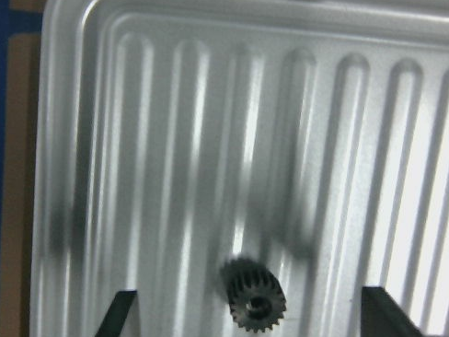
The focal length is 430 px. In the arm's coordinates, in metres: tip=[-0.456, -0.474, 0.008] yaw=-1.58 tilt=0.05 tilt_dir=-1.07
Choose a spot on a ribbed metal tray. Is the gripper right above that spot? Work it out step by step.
Ribbed metal tray: at (299, 119)
Spot straight below the gripper: (247, 302)
Gap right in the picture ≈ 0.021 m
Gap up in the picture ≈ 0.068 m
Picture right, in the arm's axes = (cos(yaw), sin(yaw)) = (cos(-1.58), sin(-1.58)) = (-0.009, -1.000)
Picture up, in the arm's axes = (-sin(yaw), cos(yaw)) = (1.000, -0.009)
Move = gap right × picture right + gap up × picture up = 0.021 × (-0.009, -1.000) + 0.068 × (1.000, -0.009) = (0.068, -0.022) m
New position = tip + move = (-0.456, -0.474) + (0.068, -0.022) = (-0.388, -0.496) m
Distance to move = √(0.068² + (-0.022)²) = 0.071 m
Lined up (within 0.02 m)? 0.071 ≥ 0.02, so no
